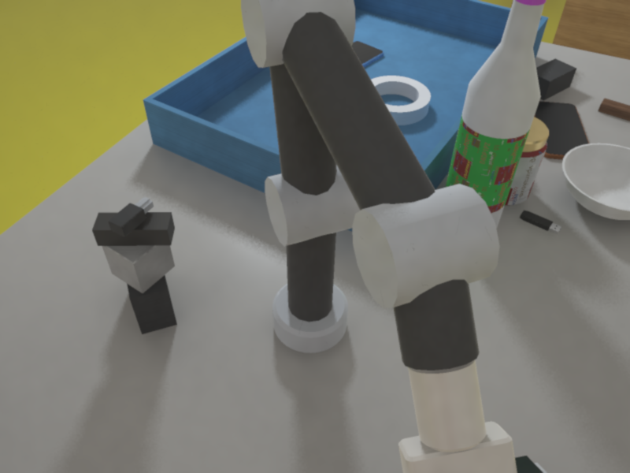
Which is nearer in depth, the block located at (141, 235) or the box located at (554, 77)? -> block
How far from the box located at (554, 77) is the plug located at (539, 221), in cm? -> 33.6
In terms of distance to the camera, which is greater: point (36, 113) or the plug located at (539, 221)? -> point (36, 113)
